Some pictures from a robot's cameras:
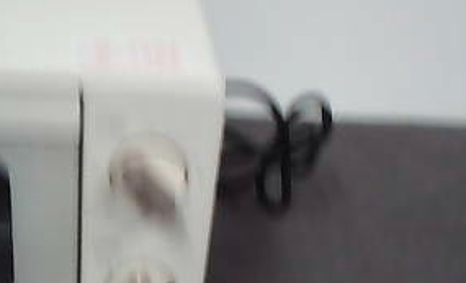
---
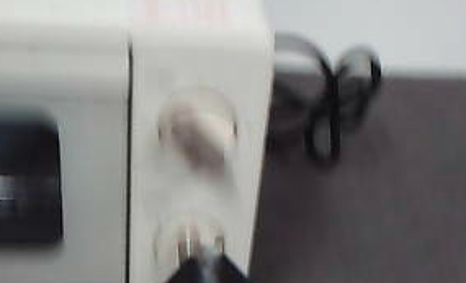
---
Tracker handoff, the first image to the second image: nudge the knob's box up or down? Up
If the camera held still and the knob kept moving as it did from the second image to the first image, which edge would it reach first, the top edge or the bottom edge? The bottom edge
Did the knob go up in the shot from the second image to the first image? No
